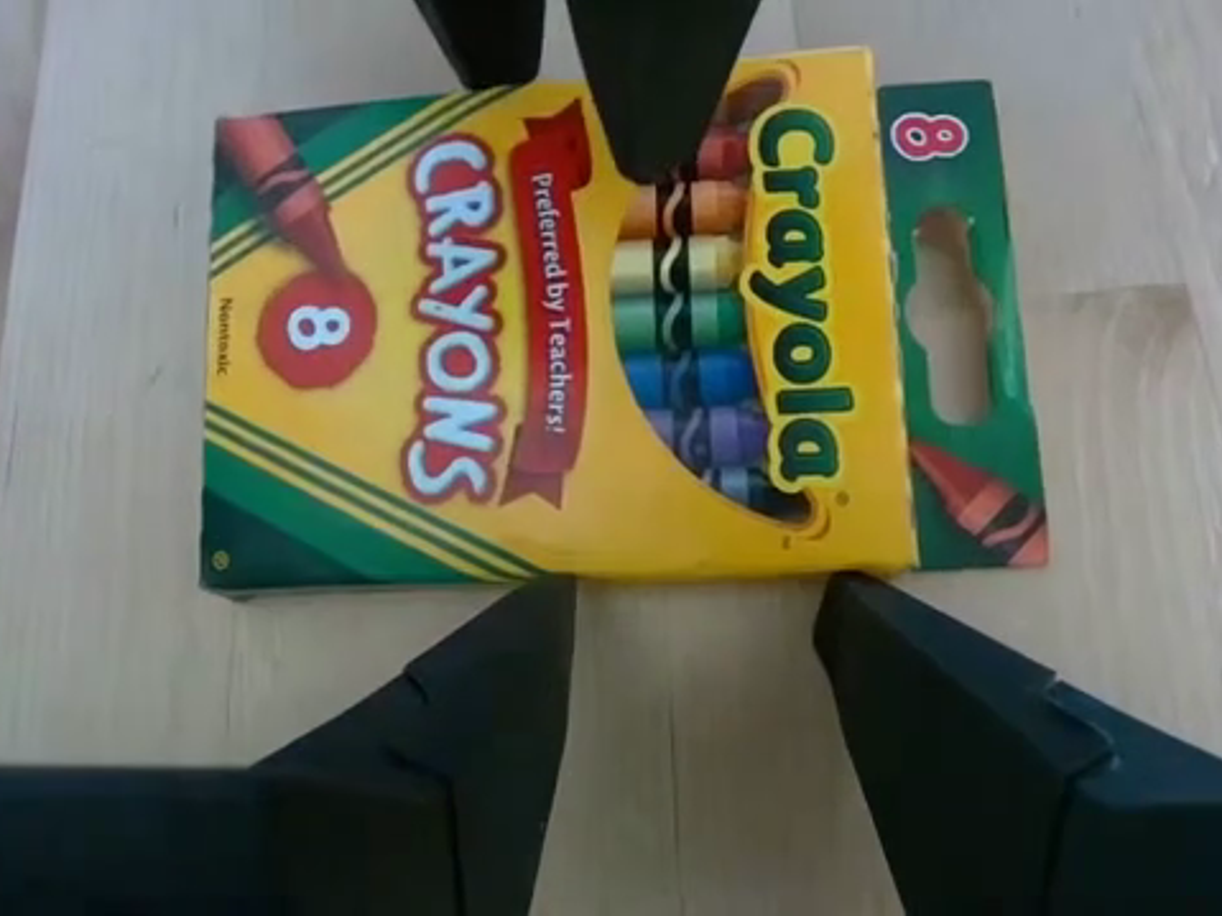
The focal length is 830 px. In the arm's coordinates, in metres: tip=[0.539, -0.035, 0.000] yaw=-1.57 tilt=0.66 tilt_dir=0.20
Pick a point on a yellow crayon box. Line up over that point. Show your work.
Yellow crayon box: at (554, 358)
Where the gripper would land: (698, 608)
Error right in the image ≈ -0.016 m
Error up in the image ≈ 0.029 m
Image right, in the arm's axes = (cos(yaw), sin(yaw)) = (cos(-1.57), sin(-1.57)) = (0.001, -1.000)
Image up, in the arm's axes = (-sin(yaw), cos(yaw)) = (1.000, 0.001)
Move = error right · image right + error up · image up = -0.016 · (0.001, -1.000) + 0.029 · (1.000, 0.001) = (0.029, 0.016) m
New position = tip + move = (0.539, -0.035) + (0.029, 0.016) = (0.568, -0.019) m
Distance to move = √(0.029² + 0.016²) = 0.033 m
Lined up to begin with (within 0.02 m)? 0.033 ≥ 0.02, so no
